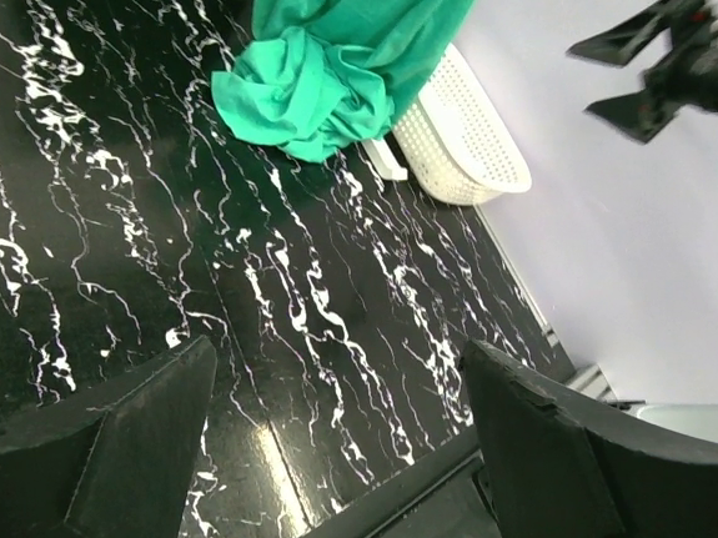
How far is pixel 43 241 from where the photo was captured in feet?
1.27

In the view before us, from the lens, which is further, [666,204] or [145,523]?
[666,204]

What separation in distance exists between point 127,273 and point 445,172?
18.35 inches

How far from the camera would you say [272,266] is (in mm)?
517

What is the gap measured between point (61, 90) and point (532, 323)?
693mm

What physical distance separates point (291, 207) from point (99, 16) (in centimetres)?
29.8

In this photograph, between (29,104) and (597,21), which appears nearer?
(29,104)

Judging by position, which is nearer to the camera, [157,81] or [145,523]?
[145,523]

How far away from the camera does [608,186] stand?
2.594 ft

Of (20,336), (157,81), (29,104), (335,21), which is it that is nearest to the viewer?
(20,336)

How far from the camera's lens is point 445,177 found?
0.72 m

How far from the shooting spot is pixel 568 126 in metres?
0.82

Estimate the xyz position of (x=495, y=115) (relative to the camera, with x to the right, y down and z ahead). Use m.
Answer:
(0.245, -0.276, 0.887)

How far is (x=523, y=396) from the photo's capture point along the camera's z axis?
99 millimetres

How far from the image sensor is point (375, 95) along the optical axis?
25.70 inches

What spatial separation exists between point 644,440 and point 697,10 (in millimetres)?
559

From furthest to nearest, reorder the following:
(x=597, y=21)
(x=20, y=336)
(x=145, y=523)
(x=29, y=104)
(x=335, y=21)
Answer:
(x=597, y=21), (x=335, y=21), (x=29, y=104), (x=20, y=336), (x=145, y=523)

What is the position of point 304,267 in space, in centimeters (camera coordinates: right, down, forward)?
(-6.1, -0.1, 54.2)

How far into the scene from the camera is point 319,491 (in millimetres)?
426

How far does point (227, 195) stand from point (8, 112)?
0.674 feet

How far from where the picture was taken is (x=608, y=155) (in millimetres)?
784

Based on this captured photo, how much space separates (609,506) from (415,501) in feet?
1.52

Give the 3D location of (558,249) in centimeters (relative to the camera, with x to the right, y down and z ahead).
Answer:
(35.0, -3.5, 85.9)
